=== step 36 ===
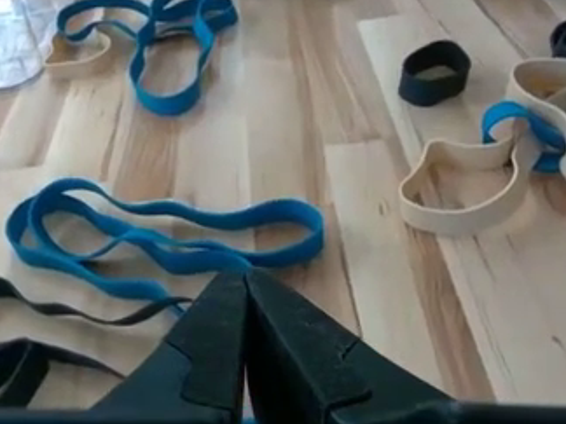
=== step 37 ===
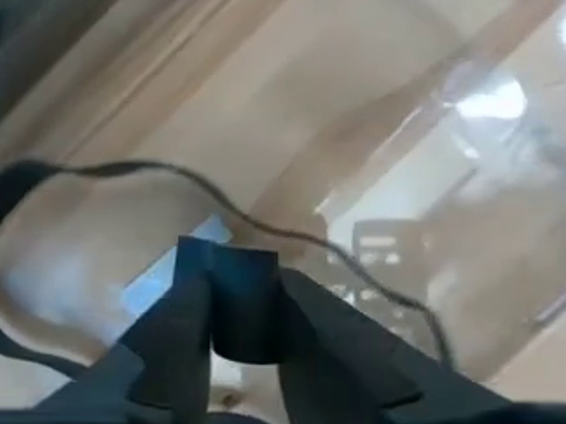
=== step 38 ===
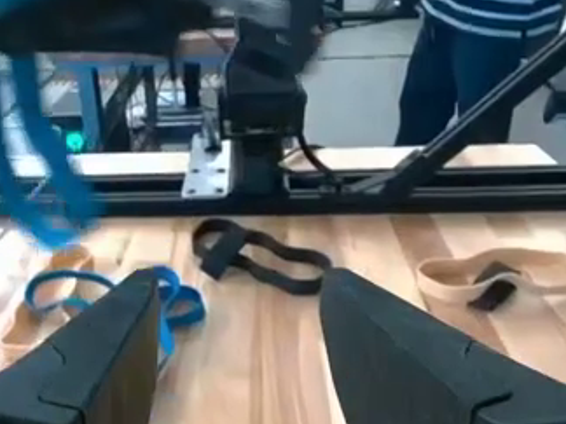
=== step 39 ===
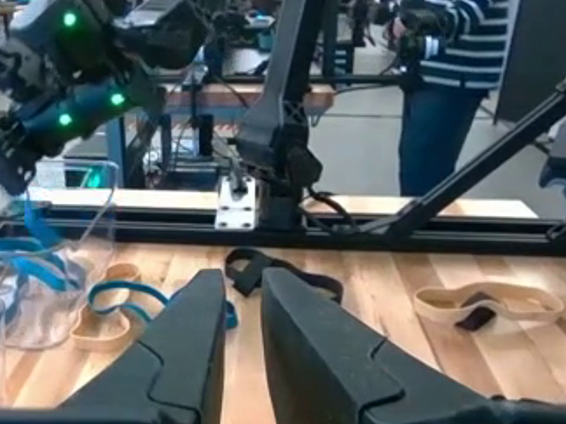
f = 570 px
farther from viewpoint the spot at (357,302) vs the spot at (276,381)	The spot at (357,302)
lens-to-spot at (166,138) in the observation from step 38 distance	251.8 cm
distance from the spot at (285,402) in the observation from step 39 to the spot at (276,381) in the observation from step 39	0.6 cm
